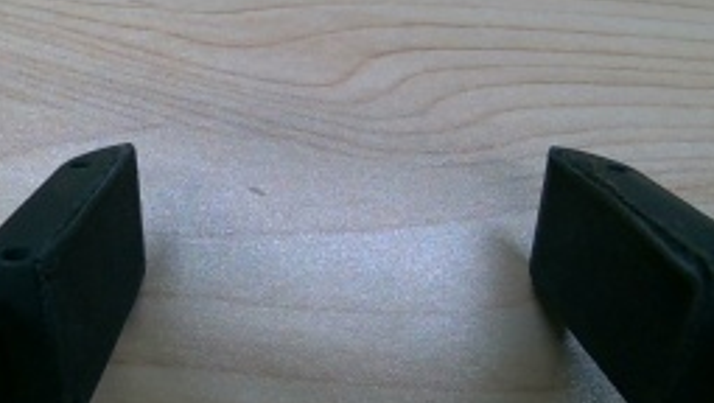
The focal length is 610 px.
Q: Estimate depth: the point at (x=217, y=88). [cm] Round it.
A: 12
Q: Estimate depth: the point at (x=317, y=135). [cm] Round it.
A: 12
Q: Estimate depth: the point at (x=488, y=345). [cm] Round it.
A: 10
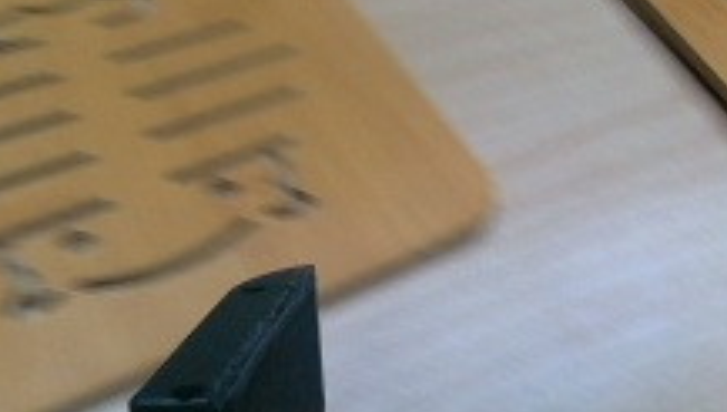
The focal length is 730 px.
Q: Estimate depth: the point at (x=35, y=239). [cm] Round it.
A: 17
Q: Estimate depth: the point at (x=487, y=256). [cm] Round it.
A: 16
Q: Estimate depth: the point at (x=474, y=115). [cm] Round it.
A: 19
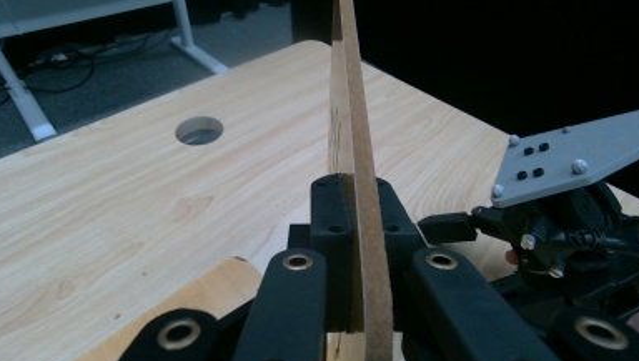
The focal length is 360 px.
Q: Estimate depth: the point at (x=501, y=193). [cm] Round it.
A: 17
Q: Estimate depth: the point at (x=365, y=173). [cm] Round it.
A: 8
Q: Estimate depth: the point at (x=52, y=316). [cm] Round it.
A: 23
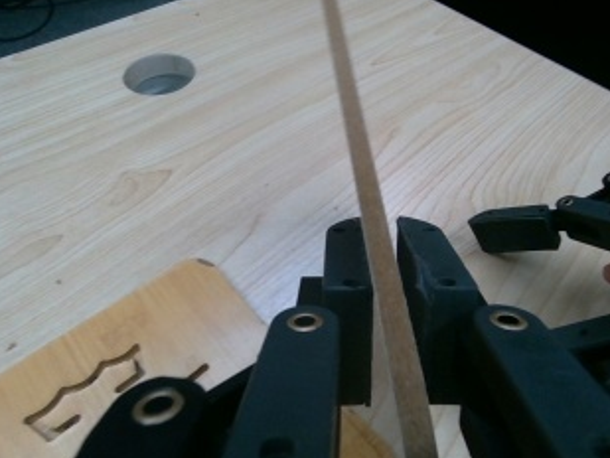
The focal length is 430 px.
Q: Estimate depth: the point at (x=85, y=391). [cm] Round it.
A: 18
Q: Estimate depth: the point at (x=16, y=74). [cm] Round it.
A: 31
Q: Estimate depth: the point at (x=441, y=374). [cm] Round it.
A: 8
